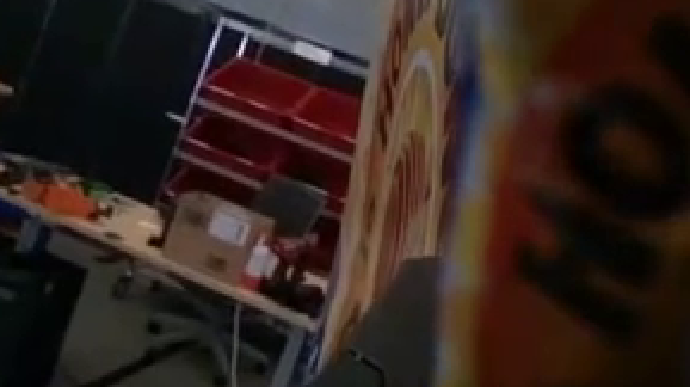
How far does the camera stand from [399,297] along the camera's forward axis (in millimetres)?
90

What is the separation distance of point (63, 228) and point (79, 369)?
0.905 metres

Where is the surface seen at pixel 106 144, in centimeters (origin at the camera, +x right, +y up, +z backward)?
(-146.4, 30.6, -484.2)

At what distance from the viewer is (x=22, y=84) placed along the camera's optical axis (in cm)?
485.1

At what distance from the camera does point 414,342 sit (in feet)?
0.254

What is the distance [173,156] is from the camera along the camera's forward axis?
4857 millimetres

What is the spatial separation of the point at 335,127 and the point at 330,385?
15.823 ft

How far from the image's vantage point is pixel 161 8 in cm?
490.4

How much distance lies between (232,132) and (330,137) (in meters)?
0.608

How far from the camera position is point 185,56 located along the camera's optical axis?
4888mm

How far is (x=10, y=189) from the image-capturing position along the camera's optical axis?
3.162 metres

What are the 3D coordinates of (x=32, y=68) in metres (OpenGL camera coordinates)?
(-1.934, 0.782, -4.871)

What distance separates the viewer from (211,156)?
189.04 inches

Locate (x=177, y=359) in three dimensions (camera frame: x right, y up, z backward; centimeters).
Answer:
(-84.5, -84.2, -402.8)

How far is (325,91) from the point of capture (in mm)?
4933
